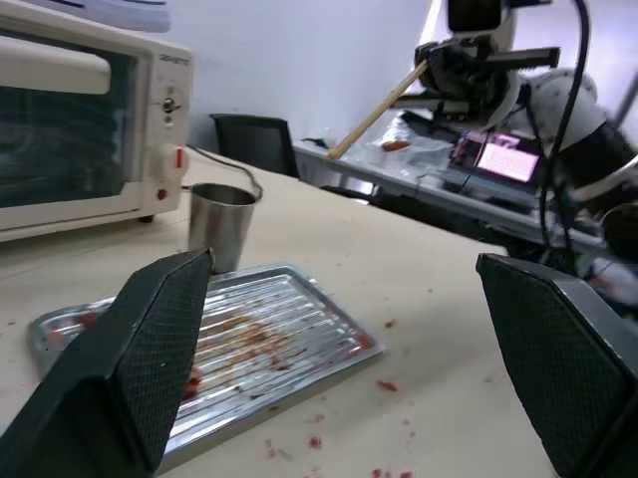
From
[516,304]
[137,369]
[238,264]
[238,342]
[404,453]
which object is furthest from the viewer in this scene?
[238,264]

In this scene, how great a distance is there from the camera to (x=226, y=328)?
0.296 meters

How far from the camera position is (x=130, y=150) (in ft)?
1.238

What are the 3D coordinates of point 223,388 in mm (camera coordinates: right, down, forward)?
(-58, 91, 241)

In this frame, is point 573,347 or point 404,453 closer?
point 573,347

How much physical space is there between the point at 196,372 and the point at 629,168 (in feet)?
1.295

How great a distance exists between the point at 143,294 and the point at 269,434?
18.6 cm

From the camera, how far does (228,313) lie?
31.2 centimetres

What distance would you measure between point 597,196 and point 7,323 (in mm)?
487

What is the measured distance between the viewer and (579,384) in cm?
6.4

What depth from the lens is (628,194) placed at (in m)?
0.345

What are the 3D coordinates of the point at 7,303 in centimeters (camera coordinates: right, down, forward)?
(-21.7, 4.3, 27.0)

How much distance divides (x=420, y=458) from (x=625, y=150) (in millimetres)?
319

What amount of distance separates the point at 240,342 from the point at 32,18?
263mm

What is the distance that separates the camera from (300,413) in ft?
0.800

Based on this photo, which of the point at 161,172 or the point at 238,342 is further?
the point at 161,172

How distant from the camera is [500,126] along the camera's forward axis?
0.341m

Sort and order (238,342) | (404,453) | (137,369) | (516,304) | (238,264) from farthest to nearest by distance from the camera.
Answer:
1. (238,264)
2. (238,342)
3. (404,453)
4. (516,304)
5. (137,369)

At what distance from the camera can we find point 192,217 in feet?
1.194

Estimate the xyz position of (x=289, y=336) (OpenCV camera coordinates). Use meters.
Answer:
(-0.022, 0.074, 0.307)

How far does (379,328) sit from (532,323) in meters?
0.283

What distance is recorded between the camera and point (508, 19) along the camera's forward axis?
0.944ft

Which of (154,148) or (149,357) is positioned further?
(154,148)
